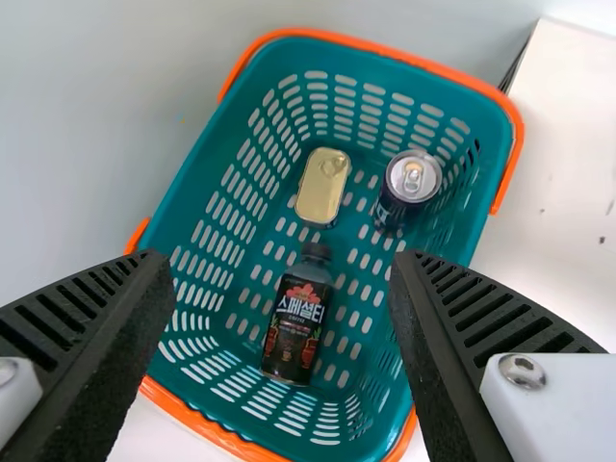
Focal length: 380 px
Checking: how far is the can at pixel (411, 183) from the coffee bottle at pixel (299, 326)? I need it in centimetres. Leave out the unit. 19.8
Which has more distance from the camera: the can at pixel (411, 183) or the spot at pixel (278, 90)? spot at pixel (278, 90)
Let me know the depth of the spot at pixel (584, 436). I need it in centimetres. Leave out the unit. 5.4
90 centimeters: is the coffee bottle at pixel (299, 326) farther than that from the camera? True or false? False
Depth reading at the spot at pixel (295, 348)? I need it in centimetres. Leave out the unit. 41.6
Pick the farther one: the spot at pixel (225, 316) or the spot at pixel (596, 91). spot at pixel (225, 316)
